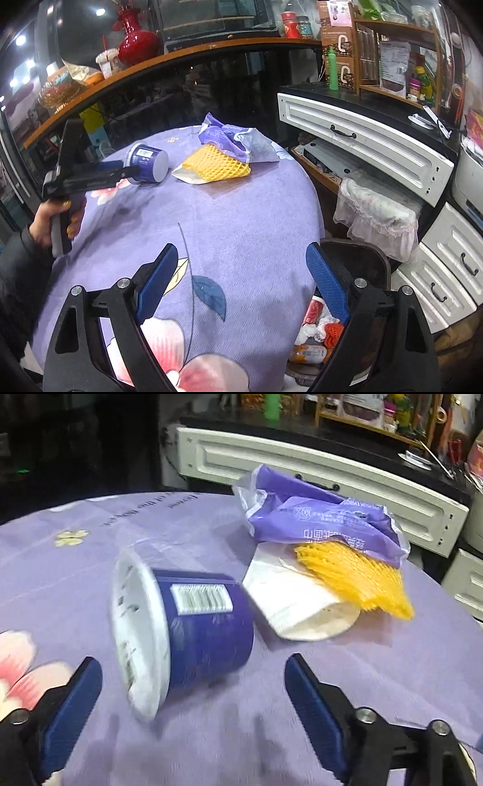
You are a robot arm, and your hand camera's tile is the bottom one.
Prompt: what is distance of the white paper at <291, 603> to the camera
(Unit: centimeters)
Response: 19.4cm

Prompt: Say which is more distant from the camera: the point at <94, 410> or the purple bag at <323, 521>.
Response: The point at <94, 410>

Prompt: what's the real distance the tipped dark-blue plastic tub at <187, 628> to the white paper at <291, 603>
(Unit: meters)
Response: 0.091m

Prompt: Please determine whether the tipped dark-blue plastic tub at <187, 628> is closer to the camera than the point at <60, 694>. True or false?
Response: False

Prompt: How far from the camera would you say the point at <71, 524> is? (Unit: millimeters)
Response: 292mm

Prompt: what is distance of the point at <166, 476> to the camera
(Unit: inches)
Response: 49.1in

